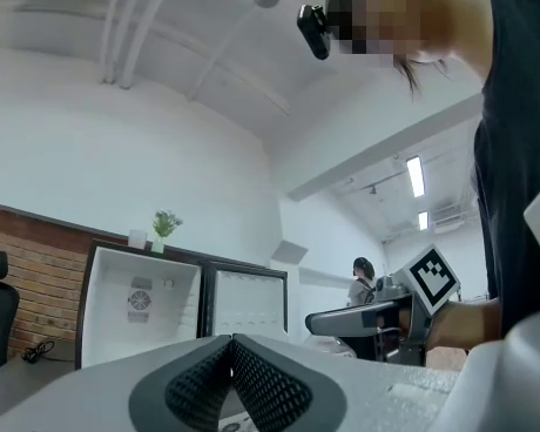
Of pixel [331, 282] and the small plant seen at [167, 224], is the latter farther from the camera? no
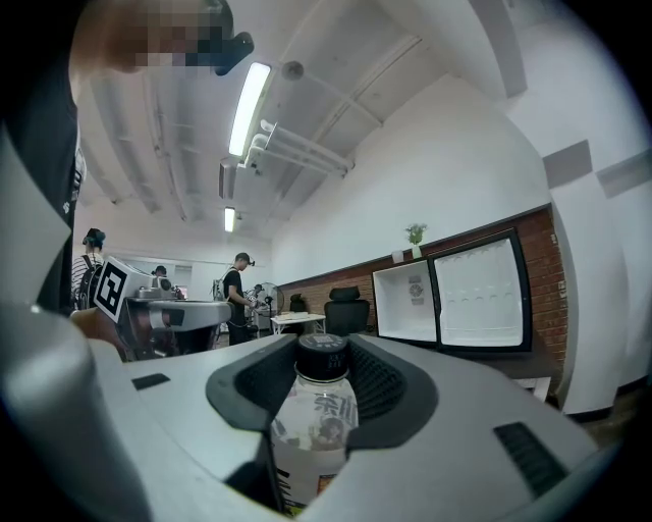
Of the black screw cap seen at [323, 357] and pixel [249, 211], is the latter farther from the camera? yes
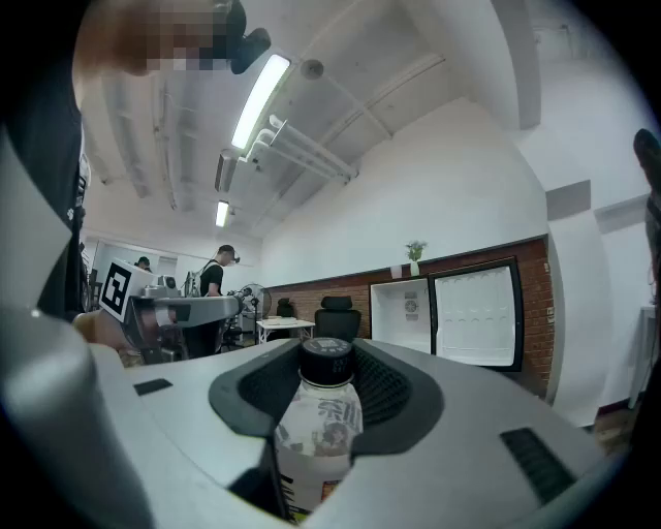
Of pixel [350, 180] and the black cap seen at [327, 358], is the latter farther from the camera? no
